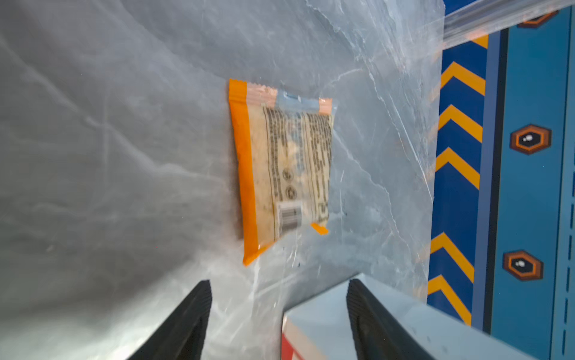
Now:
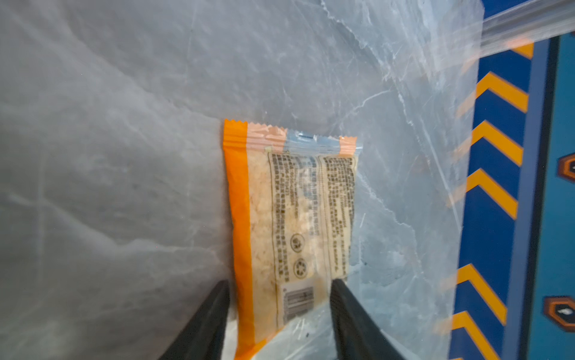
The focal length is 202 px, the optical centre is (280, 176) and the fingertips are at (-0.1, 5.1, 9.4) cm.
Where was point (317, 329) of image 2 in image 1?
[307, 262]
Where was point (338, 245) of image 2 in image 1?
[319, 178]
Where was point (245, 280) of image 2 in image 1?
[249, 200]
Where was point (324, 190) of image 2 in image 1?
[307, 136]
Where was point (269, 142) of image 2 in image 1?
[264, 99]
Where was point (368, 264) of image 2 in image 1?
[349, 214]
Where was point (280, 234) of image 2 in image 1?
[274, 166]
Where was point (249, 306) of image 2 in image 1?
[253, 219]
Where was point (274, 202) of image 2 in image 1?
[269, 142]
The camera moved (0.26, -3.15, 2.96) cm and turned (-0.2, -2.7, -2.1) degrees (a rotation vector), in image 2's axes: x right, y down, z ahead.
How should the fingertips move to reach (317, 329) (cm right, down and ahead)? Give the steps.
Same point in image 1: (307, 262)
Lens distortion: small
Corrected for the turn = (307, 262) rotated by (0.2, 2.7, 2.1) degrees = (314, 263)
Shift in y = 263 - 329 = -66 px
Pixels from centre = 263 - 176 = 87 px
Depth = (focal length · move down - pixels from centre · move ahead) / shift = (202 · (-3.15) - 87 · 2.96) / (-66) = (-636.3 - 257.52) / (-66) = -893.82 / (-66) = 13.5 cm
Right of the camera ≈ 2.5 cm
Down from the camera ≈ 9.6 cm
Offset = (right, down, depth) - fingertips = (2.5, 9.6, 13.5) - (-0.1, 5.1, 9.4) = (2.6, 4.5, 4.1) cm
Between the fingers? no
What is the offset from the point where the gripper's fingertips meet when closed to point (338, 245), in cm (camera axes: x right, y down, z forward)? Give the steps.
Same point in image 1: (319, 178)
Lens distortion: small
Corrected for the turn = (319, 178) rotated by (0.2, 2.7, 2.1) degrees = (329, 179)
Shift in y = 179 - 245 = -66 px
Pixels from centre = 179 - 176 = 3 px
Depth = (focal length · move down - pixels from centre · move ahead) / shift = (202 · (-3.15) - 3 · 2.96) / (-66) = (-636.3 - 8.88) / (-66) = -645.18 / (-66) = 9.8 cm
Right of the camera ≈ 2.8 cm
Down from the camera ≈ 3.1 cm
Offset = (right, down, depth) - fingertips = (2.8, 3.1, 9.8) - (-0.1, 5.1, 9.4) = (2.9, -2.0, 0.4) cm
Between the fingers? maybe
